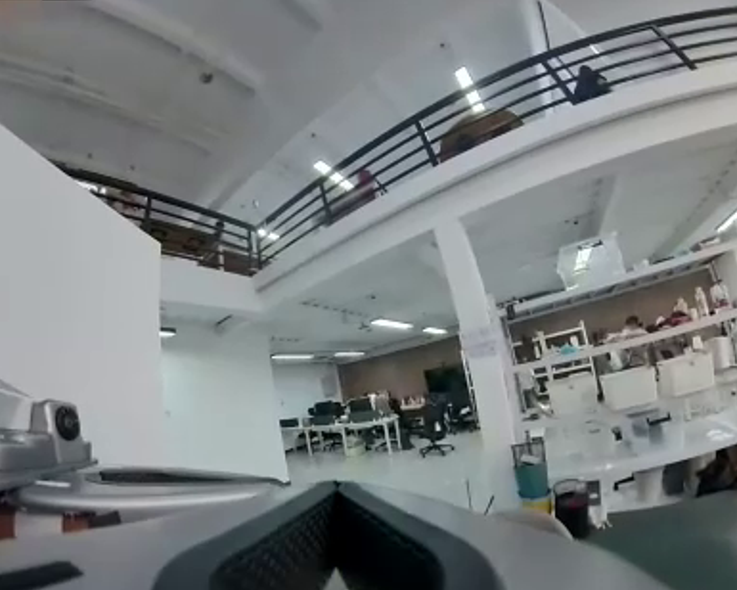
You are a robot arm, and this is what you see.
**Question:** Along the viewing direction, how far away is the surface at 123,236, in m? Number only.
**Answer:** 1.07

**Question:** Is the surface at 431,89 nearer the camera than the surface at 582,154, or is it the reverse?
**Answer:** surface at 582,154

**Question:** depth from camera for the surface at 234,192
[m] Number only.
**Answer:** 4.69

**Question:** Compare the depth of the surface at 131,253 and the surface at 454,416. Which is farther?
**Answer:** surface at 454,416

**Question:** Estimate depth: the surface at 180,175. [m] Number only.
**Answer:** 4.95

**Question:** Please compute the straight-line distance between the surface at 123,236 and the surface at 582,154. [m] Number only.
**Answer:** 2.83

